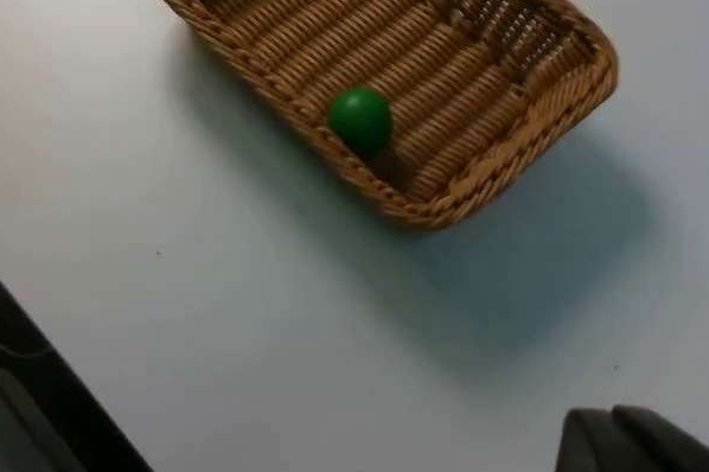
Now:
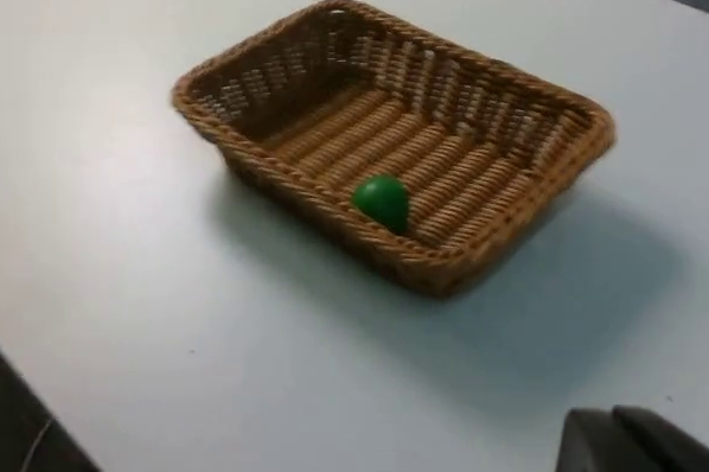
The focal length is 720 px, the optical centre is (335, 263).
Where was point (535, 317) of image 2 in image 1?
[496, 260]
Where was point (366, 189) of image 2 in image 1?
[347, 103]
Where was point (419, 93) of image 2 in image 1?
out of view
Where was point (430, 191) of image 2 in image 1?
[414, 98]
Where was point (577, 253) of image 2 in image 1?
[549, 190]
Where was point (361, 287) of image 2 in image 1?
[327, 205]
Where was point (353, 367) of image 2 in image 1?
[313, 297]
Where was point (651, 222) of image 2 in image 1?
[626, 161]
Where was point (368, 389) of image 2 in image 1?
[325, 323]
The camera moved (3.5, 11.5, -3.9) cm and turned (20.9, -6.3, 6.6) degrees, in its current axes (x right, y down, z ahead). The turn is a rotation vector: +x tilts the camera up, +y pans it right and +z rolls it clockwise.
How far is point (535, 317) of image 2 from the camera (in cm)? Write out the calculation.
Match in image 1: (496, 260)
Lens distortion: small
Corrected for the turn = (496, 260) rotated by (-20.9, 6.3, -6.6) degrees = (610, 513)
Parallax in y = 513 − 317 = 196 px
Pixels from centre = 513 − 263 = 250 px
Depth = (focal length × move down − pixels from centre × move ahead) ÷ parallax = (720 × 11.5 − 250 × (-3.9)) ÷ 196 = (8280 − (-975)) ÷ 196 = 9255 ÷ 196 = 47.2 cm
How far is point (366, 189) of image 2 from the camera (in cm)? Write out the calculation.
Match in image 1: (347, 103)
Lens distortion: small
Corrected for the turn = (347, 103) rotated by (-20.9, 6.3, -6.6) degrees = (423, 363)
Parallax in y = 363 − 189 = 174 px
Pixels from centre = 363 − 263 = 100 px
Depth = (focal length × move down − pixels from centre × move ahead) ÷ parallax = (720 × 11.5 − 100 × (-3.9)) ÷ 174 = (8280 − (-390)) ÷ 174 = 8670 ÷ 174 = 49.8 cm
